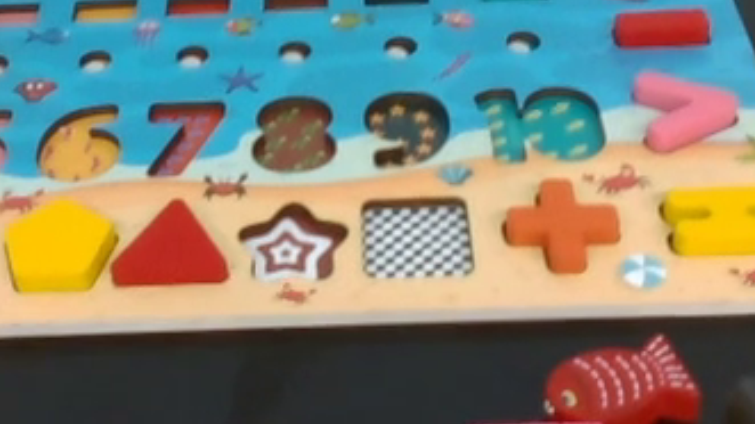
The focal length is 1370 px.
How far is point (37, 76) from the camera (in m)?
0.509
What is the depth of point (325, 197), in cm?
44.5
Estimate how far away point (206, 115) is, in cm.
48.5
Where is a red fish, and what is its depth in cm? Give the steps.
Position in the image: (626, 390)
Edges: (550, 414), (688, 373)
Span in the image = sqrt((688 - 550)^2 + (414 - 373)^2) = 144 px
True span ≈ 3.9 cm
Depth = focal length * true span / span in the image = 1370 * 3.9 / 144 = 37.1 cm
